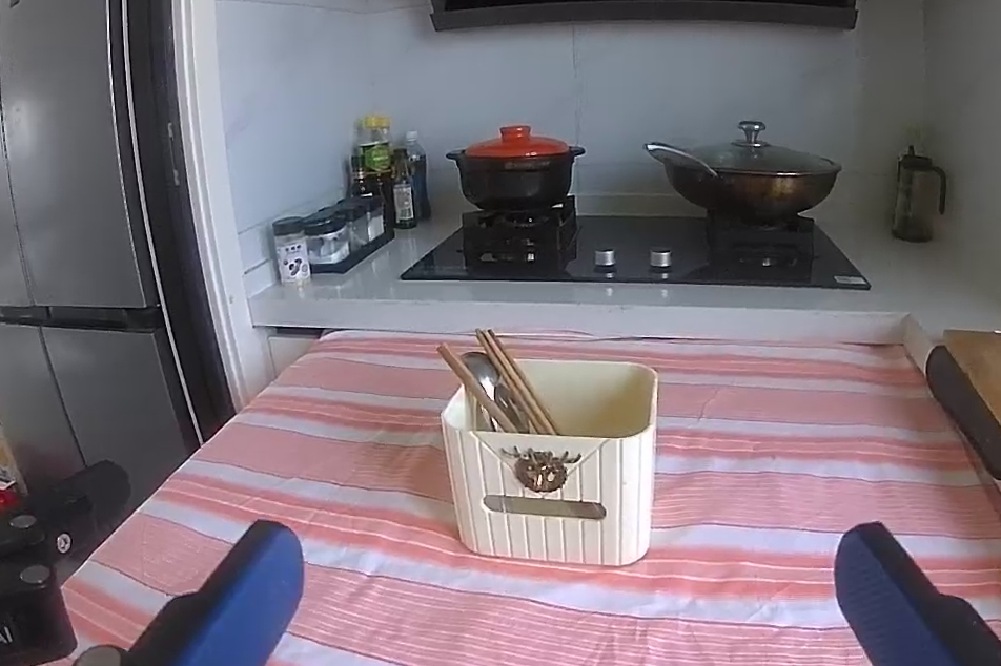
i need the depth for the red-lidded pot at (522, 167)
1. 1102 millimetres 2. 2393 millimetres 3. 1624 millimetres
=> 1.
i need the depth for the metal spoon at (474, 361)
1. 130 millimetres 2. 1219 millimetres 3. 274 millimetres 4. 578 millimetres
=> 4.
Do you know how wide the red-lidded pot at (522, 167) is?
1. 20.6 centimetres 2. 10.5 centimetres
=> 1.
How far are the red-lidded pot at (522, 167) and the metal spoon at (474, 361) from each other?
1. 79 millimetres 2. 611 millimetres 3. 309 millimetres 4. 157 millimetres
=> 2.
